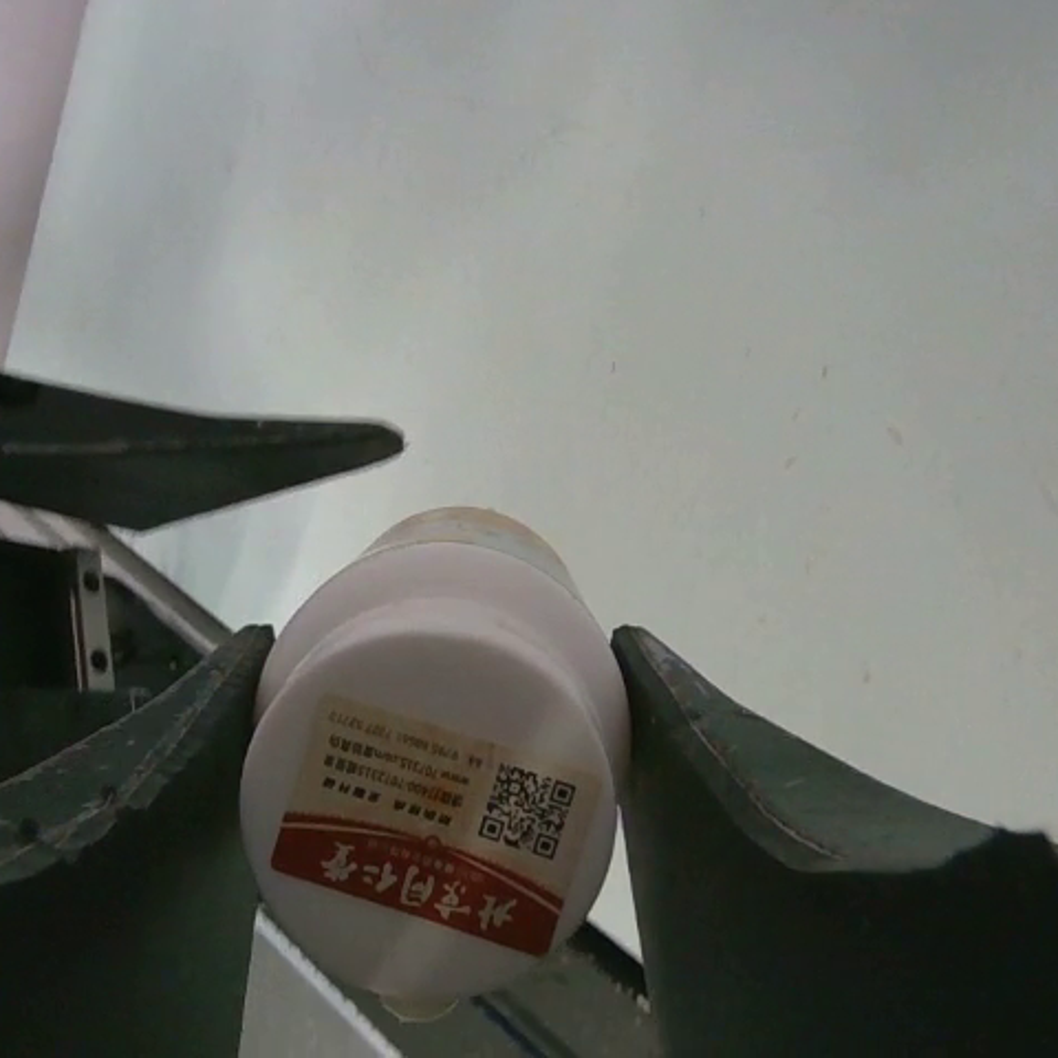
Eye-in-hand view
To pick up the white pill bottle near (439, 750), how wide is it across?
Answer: 49 mm.
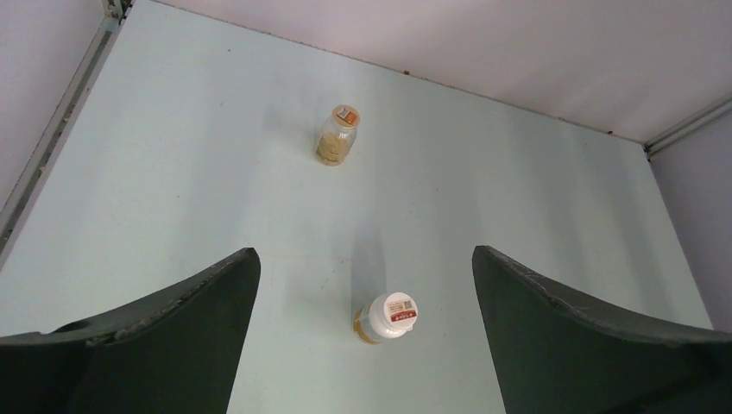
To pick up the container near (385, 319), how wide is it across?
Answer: 47 mm.
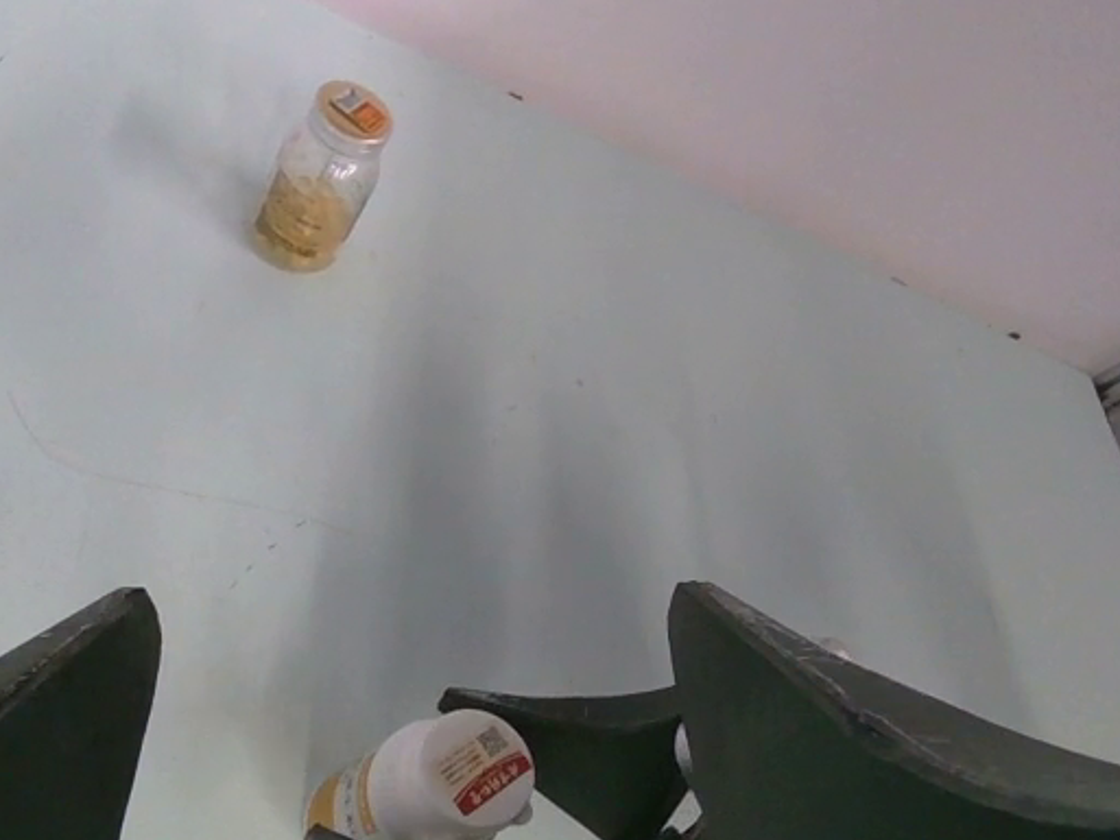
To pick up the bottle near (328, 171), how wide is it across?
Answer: 49 mm.
